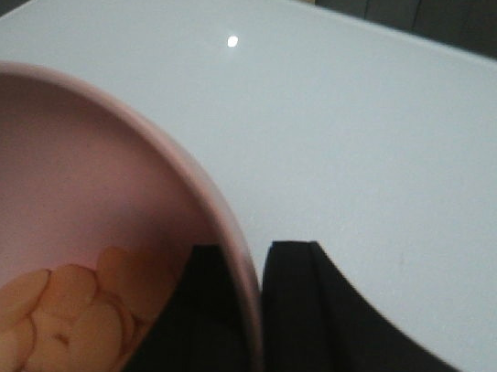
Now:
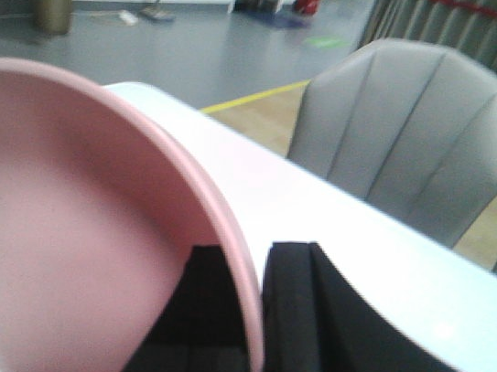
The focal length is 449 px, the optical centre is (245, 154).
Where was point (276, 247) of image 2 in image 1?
on the gripper
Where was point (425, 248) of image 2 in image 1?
[469, 68]
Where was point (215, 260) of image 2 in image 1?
on the gripper
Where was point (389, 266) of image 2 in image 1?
[424, 100]
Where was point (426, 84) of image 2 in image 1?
out of view
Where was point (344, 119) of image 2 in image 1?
out of view
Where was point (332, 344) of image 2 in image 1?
on the gripper
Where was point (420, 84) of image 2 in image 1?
out of view
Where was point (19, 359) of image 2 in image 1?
out of view
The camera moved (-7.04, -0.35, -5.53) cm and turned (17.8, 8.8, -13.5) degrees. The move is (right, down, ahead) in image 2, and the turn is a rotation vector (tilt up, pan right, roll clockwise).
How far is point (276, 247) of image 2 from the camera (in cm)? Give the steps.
Same point in image 1: it moves with the camera, so can't triangulate
Estimated depth ≈ 11.0 cm
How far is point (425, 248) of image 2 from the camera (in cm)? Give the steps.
Same point in image 1: (469, 68)
Lens distortion: small
Corrected for the turn = (469, 68) rotated by (-17.8, -8.8, 13.5) degrees = (387, 253)
Disparity in x = 387 - 425 = -38 px
Pixels from centre = 387 - 245 = 142 px
Depth = (focal length · move right - pixels from centre · move ahead) / disparity = (449 · (-7.04) - 142 · (-5.53)) / (-38) = (-3160.96 - (-785.26)) / (-38) = -2375.7 / (-38) = 62.5 cm
